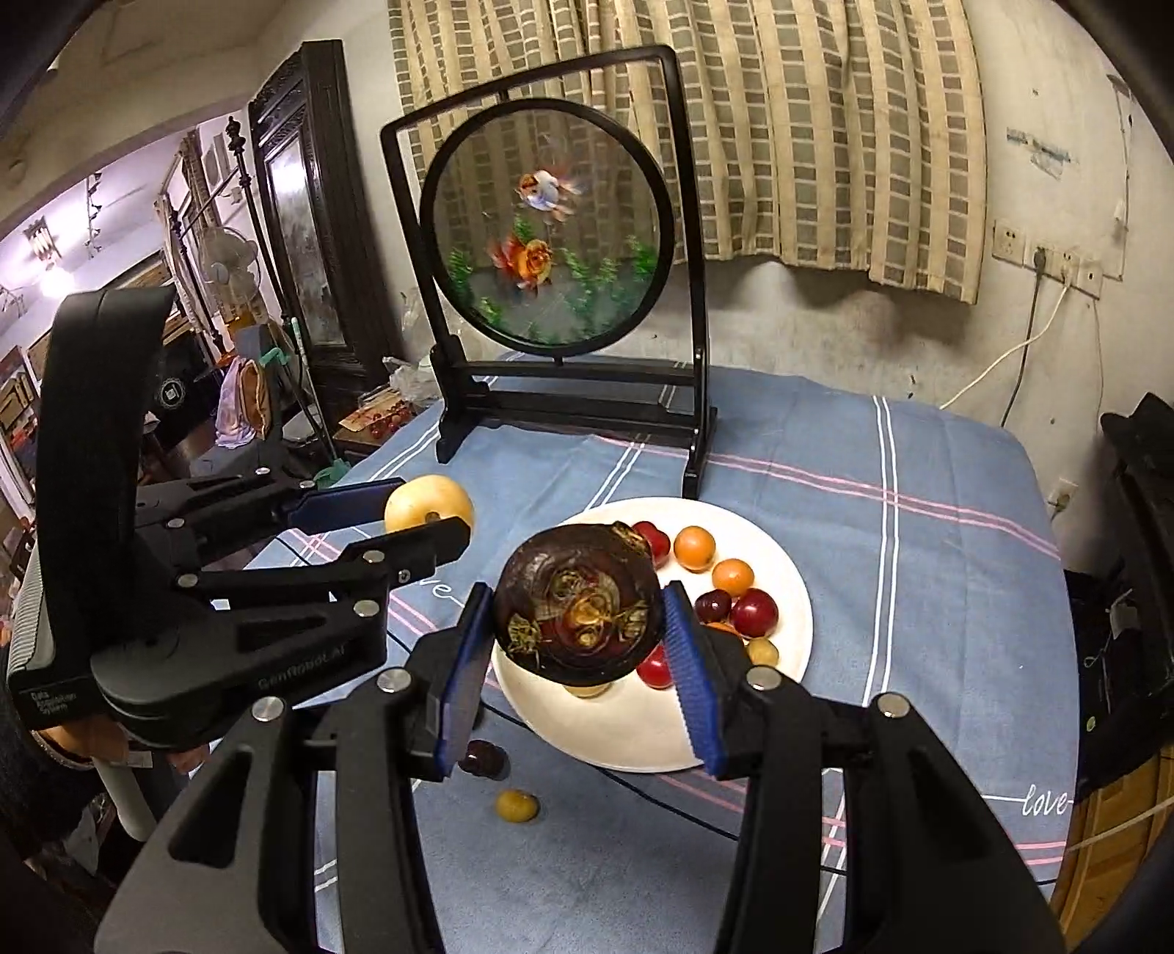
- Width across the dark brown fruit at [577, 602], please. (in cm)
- The real-world width of the dark brown fruit at [577, 602] is close to 4.2 cm.
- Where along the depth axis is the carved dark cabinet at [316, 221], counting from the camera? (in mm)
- The camera is separated from the carved dark cabinet at [316, 221] by 1193 mm.
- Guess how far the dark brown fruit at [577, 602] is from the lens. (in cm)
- In this image, the depth of the dark brown fruit at [577, 602] is roughly 10.6 cm.
